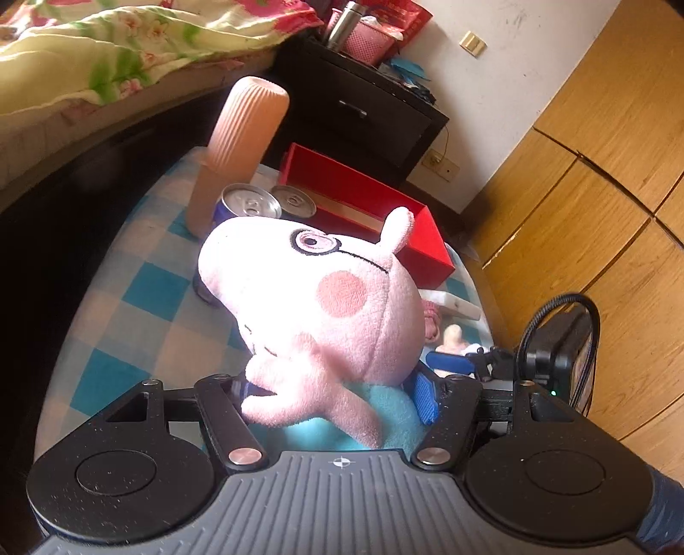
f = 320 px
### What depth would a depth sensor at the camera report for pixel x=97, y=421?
2.4 in

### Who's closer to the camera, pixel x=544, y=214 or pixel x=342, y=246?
pixel x=342, y=246

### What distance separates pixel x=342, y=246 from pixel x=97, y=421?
3.9 in

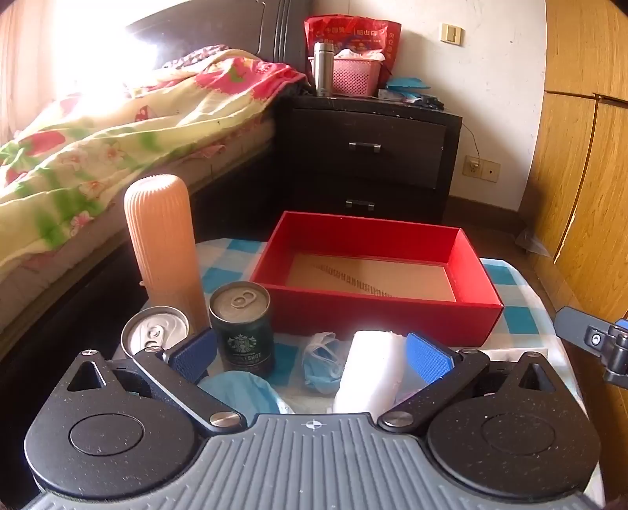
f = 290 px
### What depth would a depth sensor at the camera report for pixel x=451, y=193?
45.3 in

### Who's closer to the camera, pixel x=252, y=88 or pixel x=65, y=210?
pixel x=65, y=210

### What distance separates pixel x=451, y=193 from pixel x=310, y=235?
37.9 in

